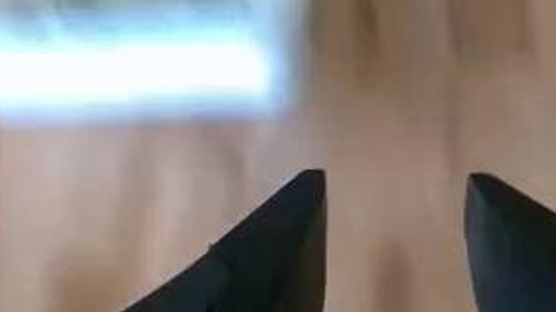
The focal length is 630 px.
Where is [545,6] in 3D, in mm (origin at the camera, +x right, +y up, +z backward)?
(127, 71, -279)

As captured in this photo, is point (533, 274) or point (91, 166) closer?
point (533, 274)

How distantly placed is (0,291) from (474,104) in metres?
0.227

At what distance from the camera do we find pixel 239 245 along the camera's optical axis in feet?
0.253

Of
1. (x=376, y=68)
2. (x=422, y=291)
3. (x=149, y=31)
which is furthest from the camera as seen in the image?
(x=376, y=68)

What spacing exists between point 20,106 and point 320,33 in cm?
15.0

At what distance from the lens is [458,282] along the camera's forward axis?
0.837 ft

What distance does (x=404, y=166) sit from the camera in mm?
273

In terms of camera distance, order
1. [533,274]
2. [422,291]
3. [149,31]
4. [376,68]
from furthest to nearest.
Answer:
1. [376,68]
2. [422,291]
3. [149,31]
4. [533,274]

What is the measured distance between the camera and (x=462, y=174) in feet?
0.875

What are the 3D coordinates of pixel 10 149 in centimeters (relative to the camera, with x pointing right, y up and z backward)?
(-12.8, 0.4, -31.8)

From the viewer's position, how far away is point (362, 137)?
0.281 meters

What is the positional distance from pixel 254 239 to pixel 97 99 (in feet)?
0.792

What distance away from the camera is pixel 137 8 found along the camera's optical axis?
31.5 cm

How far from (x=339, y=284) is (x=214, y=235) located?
0.194ft

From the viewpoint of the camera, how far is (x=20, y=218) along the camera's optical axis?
306mm

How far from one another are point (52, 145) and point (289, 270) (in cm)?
26.6

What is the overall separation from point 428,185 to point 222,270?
21.0 cm

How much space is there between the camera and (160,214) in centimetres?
29.2

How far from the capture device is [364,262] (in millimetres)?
266

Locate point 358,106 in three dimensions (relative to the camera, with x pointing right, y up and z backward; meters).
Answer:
(0.038, 0.023, -0.285)

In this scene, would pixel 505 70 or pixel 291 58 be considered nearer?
pixel 505 70

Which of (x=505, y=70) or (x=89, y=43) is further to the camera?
(x=505, y=70)
